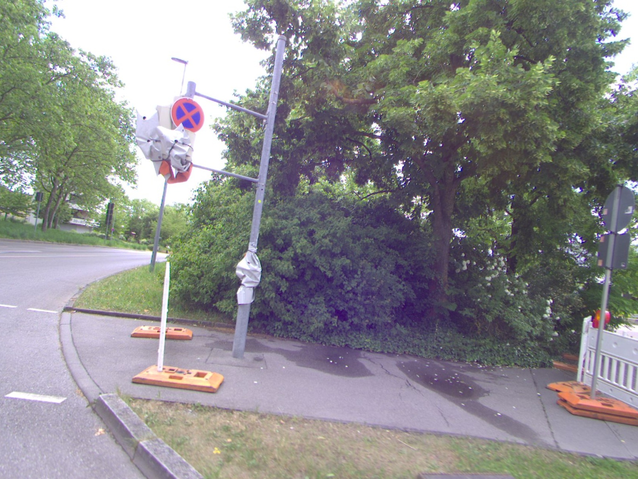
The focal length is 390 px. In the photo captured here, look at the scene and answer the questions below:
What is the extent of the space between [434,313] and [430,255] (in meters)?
1.47

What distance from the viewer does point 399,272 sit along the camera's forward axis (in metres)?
9.30

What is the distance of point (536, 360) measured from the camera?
26.0 ft

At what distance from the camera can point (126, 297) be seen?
8382 millimetres

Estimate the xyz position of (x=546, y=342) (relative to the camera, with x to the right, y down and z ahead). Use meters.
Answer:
(5.18, 2.26, 9.01)

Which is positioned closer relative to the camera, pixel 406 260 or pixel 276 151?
pixel 276 151

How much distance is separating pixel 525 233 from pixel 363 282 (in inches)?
233

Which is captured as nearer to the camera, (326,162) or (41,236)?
(326,162)

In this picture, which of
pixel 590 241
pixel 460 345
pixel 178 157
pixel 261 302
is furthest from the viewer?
pixel 590 241

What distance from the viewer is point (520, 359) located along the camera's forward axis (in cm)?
791

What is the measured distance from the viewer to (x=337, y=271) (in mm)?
7797

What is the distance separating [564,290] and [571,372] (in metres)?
2.69

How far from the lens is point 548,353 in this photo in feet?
29.1

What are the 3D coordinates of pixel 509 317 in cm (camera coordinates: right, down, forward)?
(398, 157, 829)

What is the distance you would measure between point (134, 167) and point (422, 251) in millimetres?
33229

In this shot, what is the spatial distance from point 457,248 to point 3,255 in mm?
16493

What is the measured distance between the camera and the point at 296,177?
380 inches

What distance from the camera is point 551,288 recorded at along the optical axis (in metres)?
10.0

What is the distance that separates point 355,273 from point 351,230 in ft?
4.36

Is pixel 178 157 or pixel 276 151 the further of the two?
pixel 276 151

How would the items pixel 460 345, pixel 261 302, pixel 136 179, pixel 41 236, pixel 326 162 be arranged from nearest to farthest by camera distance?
1. pixel 261 302
2. pixel 460 345
3. pixel 326 162
4. pixel 41 236
5. pixel 136 179

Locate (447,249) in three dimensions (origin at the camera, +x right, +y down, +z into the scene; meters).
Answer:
(3.05, 0.23, 9.38)

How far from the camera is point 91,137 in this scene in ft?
90.2
